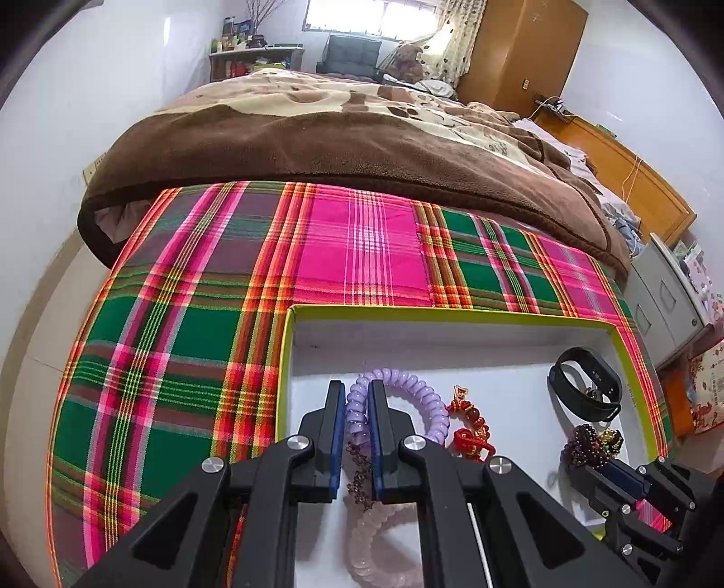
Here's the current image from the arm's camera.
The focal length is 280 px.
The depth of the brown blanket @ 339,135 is 19.5in.
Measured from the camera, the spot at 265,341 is 5.8in away.
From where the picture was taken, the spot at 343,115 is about 20.9in away.
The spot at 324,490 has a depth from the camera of 2.6in.
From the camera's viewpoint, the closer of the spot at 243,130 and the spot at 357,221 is the spot at 357,221.
